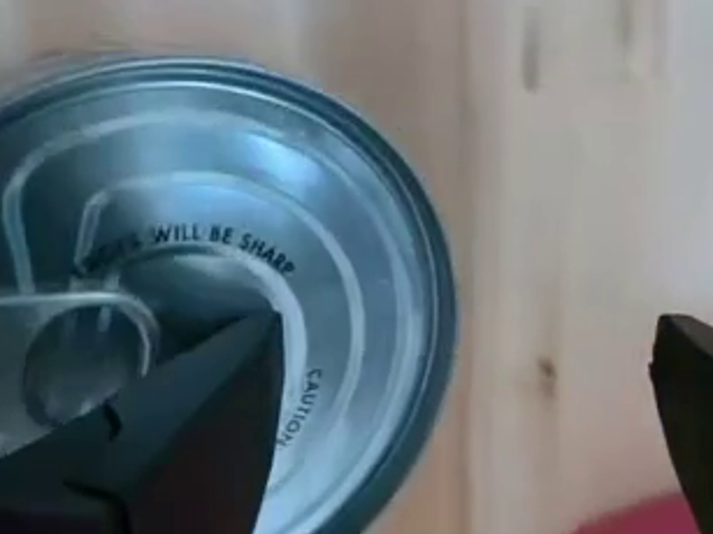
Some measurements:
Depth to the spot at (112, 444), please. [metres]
The camera is separated from the spot at (112, 444) by 0.069 m.
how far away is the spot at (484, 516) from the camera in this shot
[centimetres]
The spot at (484, 516) is at a depth of 18.9 cm.
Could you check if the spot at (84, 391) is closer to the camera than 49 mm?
no
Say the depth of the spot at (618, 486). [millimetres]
The spot at (618, 486) lies at roughly 210 mm from the camera.
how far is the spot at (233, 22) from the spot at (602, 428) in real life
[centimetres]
In the real scene, the spot at (602, 428) and the spot at (233, 22) are separated by 14.1 cm, point to point.
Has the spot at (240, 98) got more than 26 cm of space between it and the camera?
no
